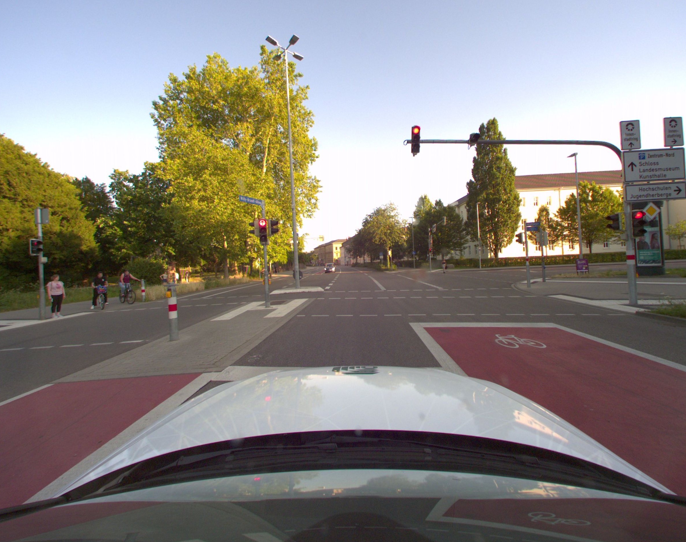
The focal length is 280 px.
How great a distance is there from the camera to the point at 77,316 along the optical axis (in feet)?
39.6

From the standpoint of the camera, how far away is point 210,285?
22.2m

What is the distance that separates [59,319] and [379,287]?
14599 mm

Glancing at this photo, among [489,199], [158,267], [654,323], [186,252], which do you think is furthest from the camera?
[186,252]

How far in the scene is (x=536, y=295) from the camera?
38.5ft

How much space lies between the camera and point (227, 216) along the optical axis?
1005 inches

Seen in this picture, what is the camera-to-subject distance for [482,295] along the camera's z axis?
12074 millimetres

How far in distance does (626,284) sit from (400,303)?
1212 centimetres

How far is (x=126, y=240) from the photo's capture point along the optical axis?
43298 mm

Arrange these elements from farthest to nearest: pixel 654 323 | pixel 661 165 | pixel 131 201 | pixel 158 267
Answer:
1. pixel 131 201
2. pixel 158 267
3. pixel 661 165
4. pixel 654 323

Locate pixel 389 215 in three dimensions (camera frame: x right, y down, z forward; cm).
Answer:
(726, -848, 4253)

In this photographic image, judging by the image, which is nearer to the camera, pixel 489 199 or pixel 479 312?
pixel 479 312

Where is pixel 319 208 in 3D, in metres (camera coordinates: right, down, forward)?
(-3.56, -9.49, 42.47)

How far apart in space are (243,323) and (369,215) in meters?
44.2

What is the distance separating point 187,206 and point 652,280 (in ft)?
106

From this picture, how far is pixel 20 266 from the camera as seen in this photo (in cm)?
2797

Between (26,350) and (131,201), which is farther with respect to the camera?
(131,201)

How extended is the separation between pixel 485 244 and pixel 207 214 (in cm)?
3854

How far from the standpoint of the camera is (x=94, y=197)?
151 feet

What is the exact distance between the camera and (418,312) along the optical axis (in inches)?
327

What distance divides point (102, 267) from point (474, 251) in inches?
2580

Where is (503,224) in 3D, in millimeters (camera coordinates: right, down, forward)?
(22112, -6324, 37399)

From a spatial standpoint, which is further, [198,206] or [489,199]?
[489,199]
